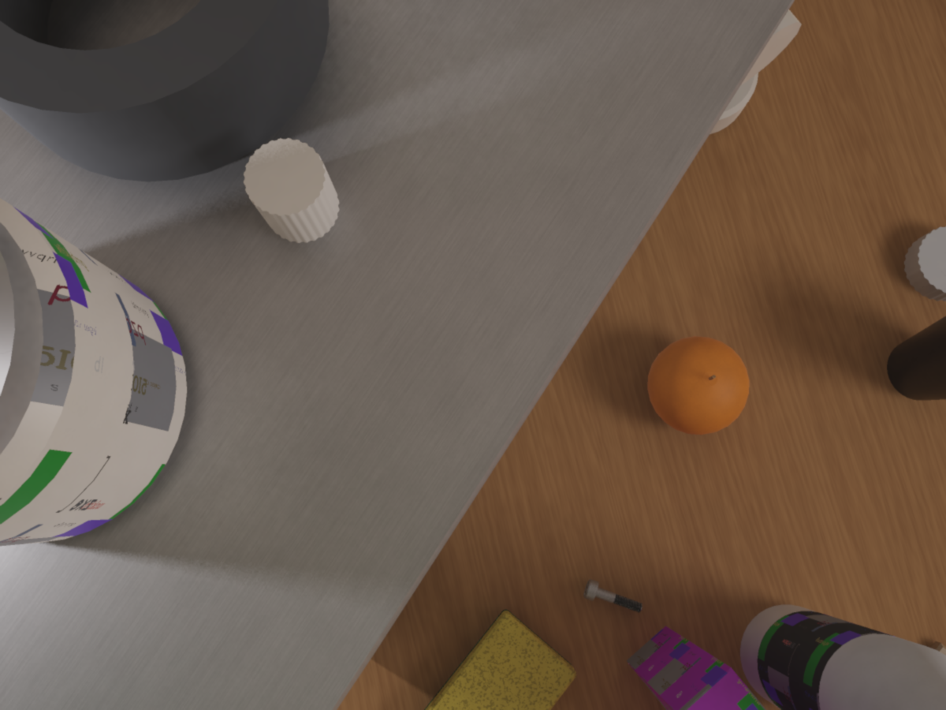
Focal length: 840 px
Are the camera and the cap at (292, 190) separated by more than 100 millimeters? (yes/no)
Yes.

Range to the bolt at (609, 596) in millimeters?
Roughly 643 millimeters.

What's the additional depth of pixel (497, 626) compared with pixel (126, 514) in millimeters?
Roughly 372 millimeters.

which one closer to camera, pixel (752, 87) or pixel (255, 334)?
Pixel (255, 334).

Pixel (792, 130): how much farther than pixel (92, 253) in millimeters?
Roughly 457 millimeters.

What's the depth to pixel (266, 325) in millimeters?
Roughly 261 millimeters.

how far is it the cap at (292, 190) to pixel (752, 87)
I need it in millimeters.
Roughly 561 millimeters.

